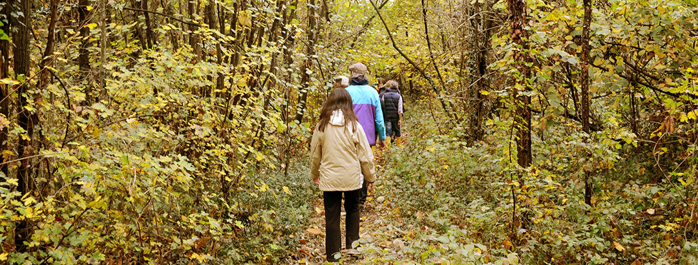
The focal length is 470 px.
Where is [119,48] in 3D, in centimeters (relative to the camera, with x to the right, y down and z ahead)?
(-348, -128, 719)

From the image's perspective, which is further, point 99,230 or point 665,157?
point 665,157

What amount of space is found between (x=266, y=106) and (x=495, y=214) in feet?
12.5

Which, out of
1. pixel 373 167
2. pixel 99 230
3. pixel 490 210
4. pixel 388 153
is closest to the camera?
pixel 99 230

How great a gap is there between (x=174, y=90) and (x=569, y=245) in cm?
459

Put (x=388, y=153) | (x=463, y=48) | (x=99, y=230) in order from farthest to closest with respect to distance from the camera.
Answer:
(x=388, y=153), (x=463, y=48), (x=99, y=230)

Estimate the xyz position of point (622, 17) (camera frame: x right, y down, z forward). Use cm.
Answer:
(306, -129, 532)

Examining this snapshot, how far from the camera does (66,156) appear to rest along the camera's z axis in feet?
11.2

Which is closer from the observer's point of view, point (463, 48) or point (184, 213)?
point (184, 213)

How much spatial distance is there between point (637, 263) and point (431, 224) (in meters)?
2.60

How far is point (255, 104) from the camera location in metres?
6.37

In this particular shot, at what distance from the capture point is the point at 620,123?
6.66 metres

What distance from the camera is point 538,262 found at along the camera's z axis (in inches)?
192

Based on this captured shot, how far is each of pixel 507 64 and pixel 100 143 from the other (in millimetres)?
4161

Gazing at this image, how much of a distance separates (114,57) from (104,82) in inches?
17.5

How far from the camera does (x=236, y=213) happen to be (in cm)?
644

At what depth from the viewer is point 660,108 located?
5832 millimetres

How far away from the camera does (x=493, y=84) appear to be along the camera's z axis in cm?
940

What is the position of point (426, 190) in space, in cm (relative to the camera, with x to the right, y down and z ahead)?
(127, 96, 780)

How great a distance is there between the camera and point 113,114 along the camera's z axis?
4.84 m

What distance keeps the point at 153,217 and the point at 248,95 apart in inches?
120

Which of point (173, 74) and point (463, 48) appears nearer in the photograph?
point (173, 74)

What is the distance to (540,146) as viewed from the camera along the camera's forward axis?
314 inches
